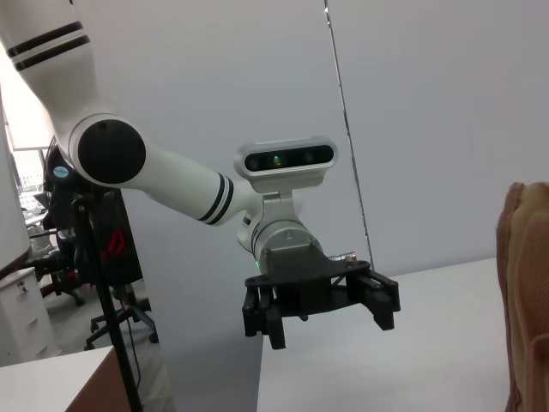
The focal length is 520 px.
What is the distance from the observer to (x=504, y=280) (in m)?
0.32

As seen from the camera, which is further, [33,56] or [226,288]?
[226,288]

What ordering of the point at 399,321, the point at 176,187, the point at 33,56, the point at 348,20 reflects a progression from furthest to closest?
the point at 348,20
the point at 399,321
the point at 176,187
the point at 33,56

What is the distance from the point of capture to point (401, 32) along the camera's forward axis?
0.83 meters

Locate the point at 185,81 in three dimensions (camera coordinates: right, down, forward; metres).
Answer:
(-0.154, -0.204, 0.849)

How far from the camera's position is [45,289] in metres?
3.64

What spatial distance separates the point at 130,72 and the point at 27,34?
425 mm

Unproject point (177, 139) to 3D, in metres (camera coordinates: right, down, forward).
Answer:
(-0.170, -0.113, 0.864)

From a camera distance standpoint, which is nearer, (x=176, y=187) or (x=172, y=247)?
(x=176, y=187)

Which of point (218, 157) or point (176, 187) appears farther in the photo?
point (218, 157)

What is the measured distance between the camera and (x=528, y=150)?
845mm

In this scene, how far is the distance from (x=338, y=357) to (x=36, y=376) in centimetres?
87.9

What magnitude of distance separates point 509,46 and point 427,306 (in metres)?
0.43

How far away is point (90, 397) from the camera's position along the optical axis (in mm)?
1120

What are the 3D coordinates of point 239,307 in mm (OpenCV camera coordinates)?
(-70, 175, 904)

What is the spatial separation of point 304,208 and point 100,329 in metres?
2.29

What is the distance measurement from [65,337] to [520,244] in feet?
10.28

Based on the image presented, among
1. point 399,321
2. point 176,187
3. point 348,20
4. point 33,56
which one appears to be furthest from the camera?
point 348,20

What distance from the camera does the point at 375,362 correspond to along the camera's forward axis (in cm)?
59.5

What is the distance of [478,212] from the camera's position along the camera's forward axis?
2.833 ft

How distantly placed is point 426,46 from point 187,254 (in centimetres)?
52.0

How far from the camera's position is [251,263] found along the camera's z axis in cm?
88.9

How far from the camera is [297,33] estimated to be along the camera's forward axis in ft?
2.73
